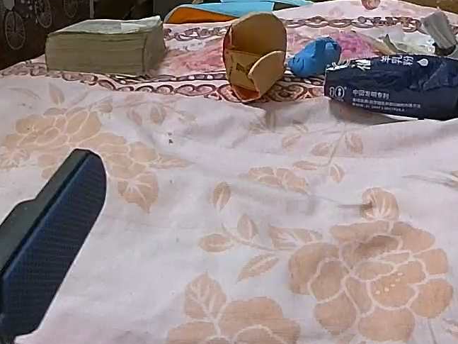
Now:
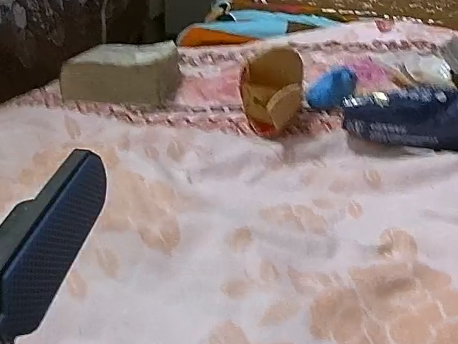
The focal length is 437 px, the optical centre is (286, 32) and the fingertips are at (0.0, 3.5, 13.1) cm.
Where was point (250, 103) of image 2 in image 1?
[232, 70]
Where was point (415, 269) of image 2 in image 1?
[397, 228]
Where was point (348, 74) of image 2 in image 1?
[332, 44]
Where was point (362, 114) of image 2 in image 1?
[344, 80]
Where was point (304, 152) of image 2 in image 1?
[286, 117]
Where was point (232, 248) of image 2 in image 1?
[211, 204]
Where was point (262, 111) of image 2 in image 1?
[244, 77]
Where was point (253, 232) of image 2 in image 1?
[232, 189]
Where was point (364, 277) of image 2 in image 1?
[345, 235]
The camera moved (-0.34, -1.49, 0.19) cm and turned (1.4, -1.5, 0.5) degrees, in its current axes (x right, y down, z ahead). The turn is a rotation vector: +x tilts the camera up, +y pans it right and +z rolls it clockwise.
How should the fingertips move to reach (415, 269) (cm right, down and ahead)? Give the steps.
Match in image 1: (397, 228)
Lens distortion: too large to triangulate
Depth by eye: about 15.8 cm
Right of the camera: about 5.4 cm
Down from the camera: about 10.0 cm
From the fingertips = (right, down, depth) - fingertips = (5.4, 10.0, 15.8) - (0.0, 3.5, 13.1) = (5.4, 6.5, 2.7) cm
Is that point where the fingertips would close? no
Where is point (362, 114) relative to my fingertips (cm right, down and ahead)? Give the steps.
Match in image 1: (344, 80)
Lens distortion: small
Corrected for the turn = (344, 80) rotated by (-1.4, 1.5, -0.5) degrees = (356, 90)
Shift in y = 90 - 114 = -24 px
Pixels from centre = 90 - 32 = 58 px
Depth = (focal length * move down - pixels from centre * move ahead) / shift = (437 * (-1.49) - 58 * 0.19) / (-24) = (-651.13 - 11.02) / (-24) = -662.15 / (-24) = 27.6 cm
Right of the camera: about 4.9 cm
Down from the camera: about 5.3 cm
From the fingertips = (right, down, depth) - fingertips = (4.9, 5.3, 27.6) - (0.0, 3.5, 13.1) = (4.9, 1.8, 14.5) cm
Is that point where the fingertips would close? no
